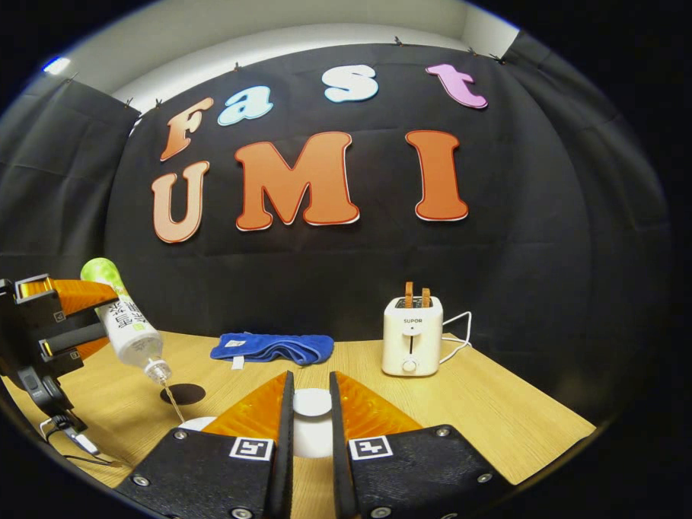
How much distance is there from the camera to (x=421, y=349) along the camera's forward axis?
1.348ft

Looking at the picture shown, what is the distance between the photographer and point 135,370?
37.2cm

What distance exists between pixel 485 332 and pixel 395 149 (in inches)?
24.52

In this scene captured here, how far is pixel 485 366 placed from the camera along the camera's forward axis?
40.9cm

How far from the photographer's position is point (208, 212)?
68.1 cm

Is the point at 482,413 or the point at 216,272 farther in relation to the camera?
the point at 216,272

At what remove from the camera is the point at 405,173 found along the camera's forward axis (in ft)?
1.969

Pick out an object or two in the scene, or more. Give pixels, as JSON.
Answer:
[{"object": "white lid", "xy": [312, 403]}]

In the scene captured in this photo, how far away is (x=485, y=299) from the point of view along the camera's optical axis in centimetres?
57.8

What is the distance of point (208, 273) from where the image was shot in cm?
68.2

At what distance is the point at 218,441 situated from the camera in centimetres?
5.5

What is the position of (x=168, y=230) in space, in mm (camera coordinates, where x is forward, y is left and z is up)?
(686, 619, 125)

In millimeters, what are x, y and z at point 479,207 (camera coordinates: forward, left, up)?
(564, -359, 156)

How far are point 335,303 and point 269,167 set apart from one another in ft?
1.631

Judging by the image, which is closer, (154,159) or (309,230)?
(309,230)

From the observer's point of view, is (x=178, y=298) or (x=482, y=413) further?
(x=178, y=298)

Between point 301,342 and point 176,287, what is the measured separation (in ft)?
1.658

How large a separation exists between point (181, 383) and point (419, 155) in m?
0.862
